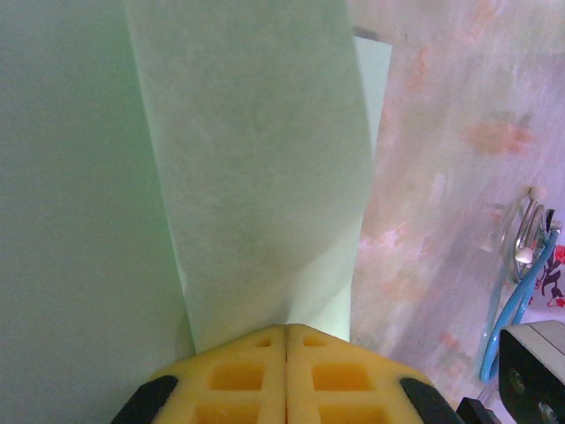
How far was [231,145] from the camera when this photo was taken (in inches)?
2.52

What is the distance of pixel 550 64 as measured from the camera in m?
0.227

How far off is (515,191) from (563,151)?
19.9cm

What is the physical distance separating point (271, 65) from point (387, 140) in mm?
53

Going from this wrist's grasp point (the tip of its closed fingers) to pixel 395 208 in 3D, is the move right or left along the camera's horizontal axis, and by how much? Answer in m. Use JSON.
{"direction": "right", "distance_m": 0.039}

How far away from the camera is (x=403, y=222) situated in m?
0.130

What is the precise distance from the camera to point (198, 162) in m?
0.060

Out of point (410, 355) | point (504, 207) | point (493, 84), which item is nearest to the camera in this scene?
point (493, 84)

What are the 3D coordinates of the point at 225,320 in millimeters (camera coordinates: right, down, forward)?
(-13, 24, 76)

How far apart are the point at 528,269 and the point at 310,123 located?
42.8 centimetres

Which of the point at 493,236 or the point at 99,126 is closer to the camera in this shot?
the point at 99,126

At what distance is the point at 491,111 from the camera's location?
0.168 meters

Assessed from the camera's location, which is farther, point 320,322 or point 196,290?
point 320,322

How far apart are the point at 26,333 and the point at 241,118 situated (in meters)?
0.047

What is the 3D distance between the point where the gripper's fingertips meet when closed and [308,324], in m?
0.007

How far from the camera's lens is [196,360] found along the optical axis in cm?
7.0

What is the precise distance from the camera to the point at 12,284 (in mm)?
47

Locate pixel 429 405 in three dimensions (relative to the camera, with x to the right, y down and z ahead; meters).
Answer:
(0.024, 0.031, 0.056)

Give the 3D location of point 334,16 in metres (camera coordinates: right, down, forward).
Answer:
(0.011, -0.042, 0.073)

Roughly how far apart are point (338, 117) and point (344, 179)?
0.054ft

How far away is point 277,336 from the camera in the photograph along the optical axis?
8.1 cm

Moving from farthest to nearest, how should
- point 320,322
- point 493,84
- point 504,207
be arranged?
point 504,207 → point 493,84 → point 320,322

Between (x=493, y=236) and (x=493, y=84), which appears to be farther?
(x=493, y=236)

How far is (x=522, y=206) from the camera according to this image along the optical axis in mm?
297

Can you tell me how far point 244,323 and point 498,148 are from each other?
7.24 inches

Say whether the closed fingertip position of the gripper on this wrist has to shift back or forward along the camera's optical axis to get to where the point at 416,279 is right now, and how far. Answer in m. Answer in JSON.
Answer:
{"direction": "forward", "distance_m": 0.063}

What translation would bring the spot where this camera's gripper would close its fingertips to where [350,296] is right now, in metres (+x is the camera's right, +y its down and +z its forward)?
(0.022, -0.001, 0.022)
